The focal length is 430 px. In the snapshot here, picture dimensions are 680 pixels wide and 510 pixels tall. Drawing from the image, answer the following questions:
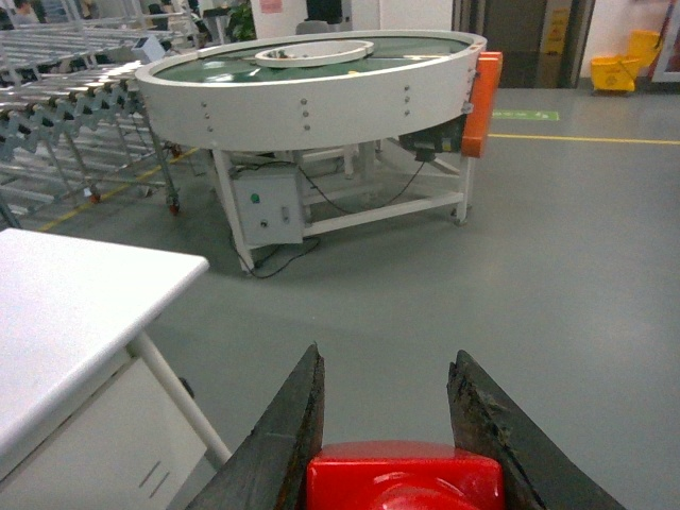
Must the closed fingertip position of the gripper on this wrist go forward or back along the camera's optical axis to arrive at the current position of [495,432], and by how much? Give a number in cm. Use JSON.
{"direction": "back", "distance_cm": 2.9}

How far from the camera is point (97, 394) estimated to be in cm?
67.0

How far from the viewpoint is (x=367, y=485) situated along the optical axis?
0.067 meters

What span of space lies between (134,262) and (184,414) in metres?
0.328

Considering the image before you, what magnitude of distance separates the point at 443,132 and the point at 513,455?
6.438 ft

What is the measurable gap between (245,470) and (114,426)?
763mm

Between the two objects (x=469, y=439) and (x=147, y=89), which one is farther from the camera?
(x=147, y=89)

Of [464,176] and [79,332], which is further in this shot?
[464,176]

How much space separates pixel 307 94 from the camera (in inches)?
57.98

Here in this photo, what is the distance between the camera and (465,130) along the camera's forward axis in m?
1.848

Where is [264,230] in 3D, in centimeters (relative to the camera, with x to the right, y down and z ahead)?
(-35.6, -15.2, 182.7)

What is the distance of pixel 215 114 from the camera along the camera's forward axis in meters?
1.557

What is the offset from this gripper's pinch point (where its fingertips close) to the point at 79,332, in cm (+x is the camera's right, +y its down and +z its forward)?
(-35.7, 6.3, 44.9)

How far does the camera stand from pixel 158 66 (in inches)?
82.30

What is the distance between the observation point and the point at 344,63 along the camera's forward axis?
198.9cm

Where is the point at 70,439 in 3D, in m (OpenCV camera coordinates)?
(-0.407, 0.257, 0.626)

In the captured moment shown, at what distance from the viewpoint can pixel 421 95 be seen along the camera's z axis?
160.0 cm

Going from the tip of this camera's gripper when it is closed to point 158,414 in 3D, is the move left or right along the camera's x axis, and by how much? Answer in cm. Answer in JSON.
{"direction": "left", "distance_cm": 35.0}

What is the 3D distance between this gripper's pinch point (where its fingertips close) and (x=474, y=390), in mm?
26

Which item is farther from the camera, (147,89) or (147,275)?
(147,89)

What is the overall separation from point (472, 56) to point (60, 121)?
1.814 m

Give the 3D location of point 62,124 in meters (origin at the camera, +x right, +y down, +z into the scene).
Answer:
(-1.275, -0.632, 1.895)

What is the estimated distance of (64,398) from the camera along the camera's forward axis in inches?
18.93

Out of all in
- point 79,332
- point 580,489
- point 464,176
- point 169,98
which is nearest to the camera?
point 580,489

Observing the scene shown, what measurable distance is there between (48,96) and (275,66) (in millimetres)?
1035

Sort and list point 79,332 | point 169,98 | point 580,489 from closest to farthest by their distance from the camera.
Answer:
point 580,489
point 79,332
point 169,98

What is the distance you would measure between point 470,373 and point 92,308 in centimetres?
63.3
